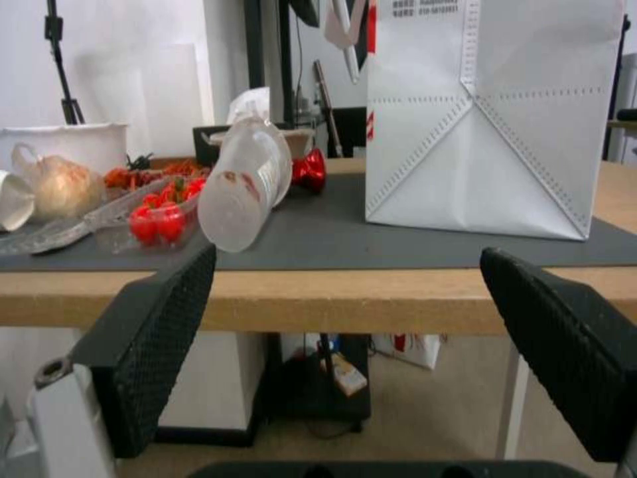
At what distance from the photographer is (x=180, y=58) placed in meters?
0.799

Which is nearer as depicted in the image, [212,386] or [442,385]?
[212,386]

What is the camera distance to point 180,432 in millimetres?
1090

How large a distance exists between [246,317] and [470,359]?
56.86 inches

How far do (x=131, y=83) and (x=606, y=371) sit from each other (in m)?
1.011

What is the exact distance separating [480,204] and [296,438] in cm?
100.0

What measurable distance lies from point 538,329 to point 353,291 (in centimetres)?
12.9

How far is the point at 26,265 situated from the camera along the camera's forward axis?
28.6cm

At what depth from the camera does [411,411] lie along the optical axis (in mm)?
1184

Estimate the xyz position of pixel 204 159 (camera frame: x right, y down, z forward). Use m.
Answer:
(-0.273, -0.144, 0.754)

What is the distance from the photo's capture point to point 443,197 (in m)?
0.300

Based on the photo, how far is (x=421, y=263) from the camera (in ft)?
0.812

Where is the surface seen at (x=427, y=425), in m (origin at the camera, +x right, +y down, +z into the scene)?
(0.380, 0.489, 1.132)

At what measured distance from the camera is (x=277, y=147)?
14.22 inches

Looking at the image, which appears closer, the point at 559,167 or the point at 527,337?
the point at 527,337

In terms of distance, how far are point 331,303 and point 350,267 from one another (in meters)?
0.041

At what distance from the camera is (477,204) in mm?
290

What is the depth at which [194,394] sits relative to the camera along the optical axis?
105.6 centimetres

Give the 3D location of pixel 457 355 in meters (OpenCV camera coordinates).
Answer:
(0.618, 0.387, 1.441)

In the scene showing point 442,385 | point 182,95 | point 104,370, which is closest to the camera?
point 104,370

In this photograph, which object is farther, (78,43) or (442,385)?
(442,385)

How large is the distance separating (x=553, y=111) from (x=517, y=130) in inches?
1.00

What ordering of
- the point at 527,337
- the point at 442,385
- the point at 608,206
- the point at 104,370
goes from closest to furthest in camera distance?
the point at 104,370 → the point at 527,337 → the point at 608,206 → the point at 442,385
